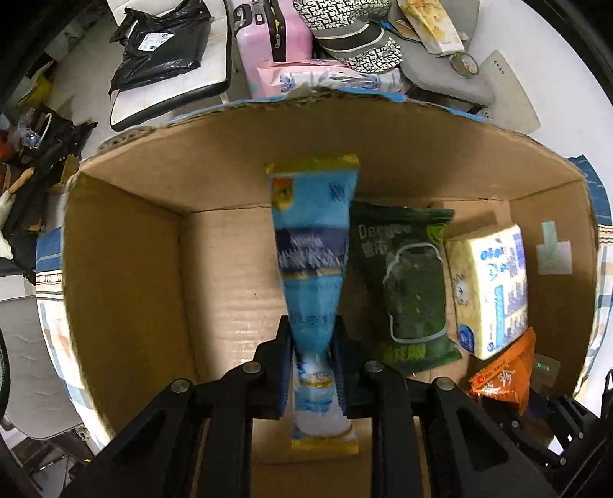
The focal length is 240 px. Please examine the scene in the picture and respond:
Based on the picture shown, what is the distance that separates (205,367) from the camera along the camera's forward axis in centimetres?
16.1

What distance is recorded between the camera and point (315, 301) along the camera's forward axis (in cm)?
9.5

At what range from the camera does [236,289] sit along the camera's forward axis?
163 mm

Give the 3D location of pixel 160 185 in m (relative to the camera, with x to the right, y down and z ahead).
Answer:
(-0.075, -0.038, 0.098)

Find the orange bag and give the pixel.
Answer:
[506, 376]

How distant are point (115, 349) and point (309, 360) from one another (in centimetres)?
9.8

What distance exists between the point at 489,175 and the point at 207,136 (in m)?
0.16

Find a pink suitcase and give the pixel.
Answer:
(273, 33)

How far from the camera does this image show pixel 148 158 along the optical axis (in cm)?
7.1

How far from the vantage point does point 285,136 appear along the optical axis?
7.8 centimetres

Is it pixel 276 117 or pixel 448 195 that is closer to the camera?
pixel 276 117

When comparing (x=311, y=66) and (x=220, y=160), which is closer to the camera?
(x=220, y=160)

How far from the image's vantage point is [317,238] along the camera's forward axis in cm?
8.9

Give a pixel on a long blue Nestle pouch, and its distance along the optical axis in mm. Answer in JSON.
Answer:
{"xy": [313, 244], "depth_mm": 89}

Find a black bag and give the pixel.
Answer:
(165, 42)

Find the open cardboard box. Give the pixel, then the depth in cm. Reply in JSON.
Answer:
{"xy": [126, 268], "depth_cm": 9.8}

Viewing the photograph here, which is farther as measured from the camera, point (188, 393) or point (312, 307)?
point (312, 307)

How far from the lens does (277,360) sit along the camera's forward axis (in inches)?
3.29

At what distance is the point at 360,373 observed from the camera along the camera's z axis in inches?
3.00

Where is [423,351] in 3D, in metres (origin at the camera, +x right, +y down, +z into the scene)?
(0.071, 0.056, 0.125)

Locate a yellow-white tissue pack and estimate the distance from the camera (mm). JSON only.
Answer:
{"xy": [490, 288], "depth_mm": 125}

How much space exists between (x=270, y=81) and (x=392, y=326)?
738 mm

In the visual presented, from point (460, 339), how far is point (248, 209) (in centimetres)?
20.0
